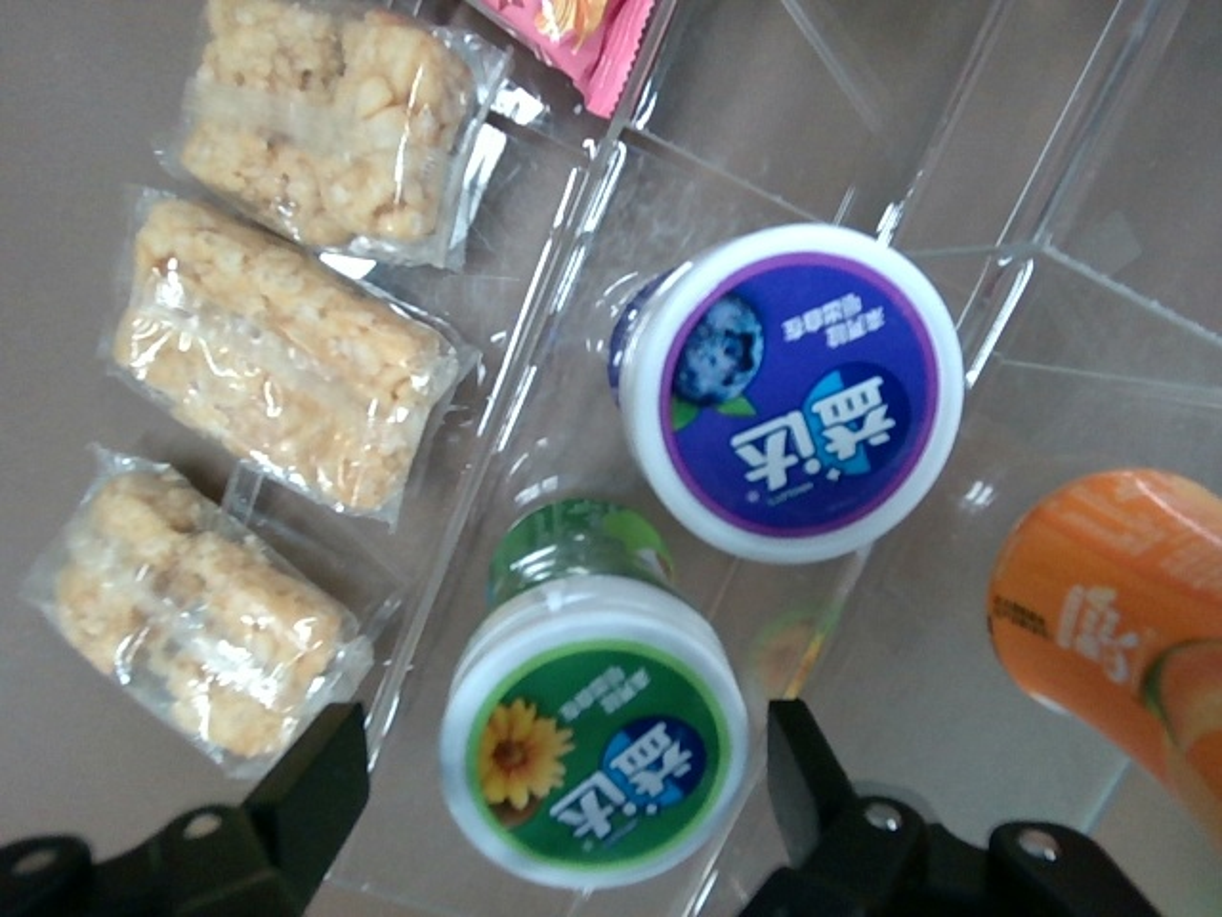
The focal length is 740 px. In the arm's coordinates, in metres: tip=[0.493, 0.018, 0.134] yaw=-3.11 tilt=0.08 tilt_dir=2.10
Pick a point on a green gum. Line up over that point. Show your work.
Green gum: at (592, 751)
Where the gripper would land: (573, 712)
Offset right in the image ≈ 0.004 m
Offset up in the image ≈ 0.010 m, after correcting for the viewing angle (in raw pixels, the point is below the landing spot)
Image right, in the arm's axes = (cos(yaw), sin(yaw)) = (cos(-3.11), sin(-3.11)) = (-1.000, -0.032)
Image up, in the arm's axes = (-sin(yaw), cos(yaw)) = (0.032, -1.000)
Move = offset right × image right + offset up × image up = 0.004 × (-1.000, -0.032) + 0.010 × (0.032, -1.000) = (-0.004, -0.010) m
New position = tip + move = (0.493, 0.018) + (-0.004, -0.010) = (0.489, 0.008) m
Distance to move = √((-0.004)² + (-0.010)²) = 0.011 m
Lined up already (within 0.02 m)? 0.011 < 0.02, so yes
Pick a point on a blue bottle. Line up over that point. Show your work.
Blue bottle: at (793, 388)
Where the gripper would land: (573, 712)
Offset right in the image ≈ 0.037 m
Offset up in the image ≈ 0.071 m
Image right, in the arm's axes = (cos(yaw), sin(yaw)) = (cos(-3.11), sin(-3.11)) = (-1.000, -0.032)
Image up, in the arm's axes = (-sin(yaw), cos(yaw)) = (0.032, -1.000)
Move = offset right × image right + offset up × image up = 0.037 × (-1.000, -0.032) + 0.071 × (0.032, -1.000) = (-0.035, -0.072) m
New position = tip + move = (0.493, 0.018) + (-0.035, -0.072) = (0.458, -0.054) m
Distance to move = √((-0.035)² + (-0.072)²) = 0.080 m
Lined up already (within 0.02 m)? 0.080 ≥ 0.02, so no
